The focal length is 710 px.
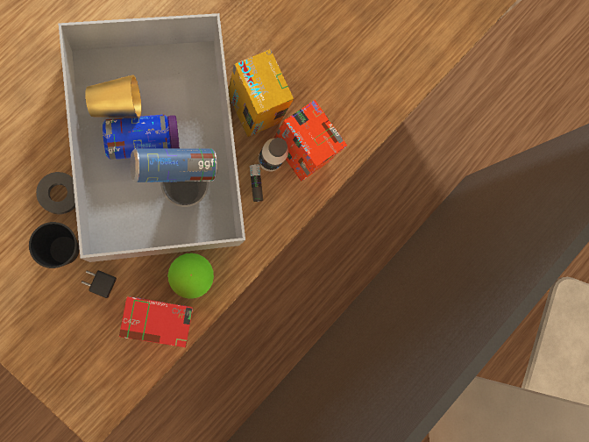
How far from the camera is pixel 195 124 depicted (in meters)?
1.267

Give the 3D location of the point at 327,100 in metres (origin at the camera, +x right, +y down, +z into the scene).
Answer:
(0.061, -0.223, 1.315)

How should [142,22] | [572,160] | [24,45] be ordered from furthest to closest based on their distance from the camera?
[572,160], [24,45], [142,22]

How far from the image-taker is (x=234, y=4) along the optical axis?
1.306 meters

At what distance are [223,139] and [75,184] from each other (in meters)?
0.287

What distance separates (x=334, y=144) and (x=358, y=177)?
1138mm

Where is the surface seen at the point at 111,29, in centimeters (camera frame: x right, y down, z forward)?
(-30.4, -31.9, 117.3)

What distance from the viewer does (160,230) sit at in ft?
4.058

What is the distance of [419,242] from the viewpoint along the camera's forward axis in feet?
6.960

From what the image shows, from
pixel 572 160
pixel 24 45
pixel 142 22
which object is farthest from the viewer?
pixel 572 160

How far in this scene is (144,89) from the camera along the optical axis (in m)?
1.259

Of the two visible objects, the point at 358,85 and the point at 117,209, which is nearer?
the point at 117,209

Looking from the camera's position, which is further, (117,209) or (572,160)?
(572,160)

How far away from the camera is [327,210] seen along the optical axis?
88.77 inches

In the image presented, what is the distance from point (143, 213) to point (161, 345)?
0.761ft

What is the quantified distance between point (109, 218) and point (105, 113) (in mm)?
183

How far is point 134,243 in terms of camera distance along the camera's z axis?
1227 mm

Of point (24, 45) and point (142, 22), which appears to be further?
point (24, 45)

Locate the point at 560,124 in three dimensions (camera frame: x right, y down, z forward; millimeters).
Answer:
(898, -324, 2417)

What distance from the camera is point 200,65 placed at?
1280mm

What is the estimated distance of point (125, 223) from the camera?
1.229 m

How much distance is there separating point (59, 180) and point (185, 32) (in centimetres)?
33.5

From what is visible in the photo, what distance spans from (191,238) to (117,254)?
16.0 cm
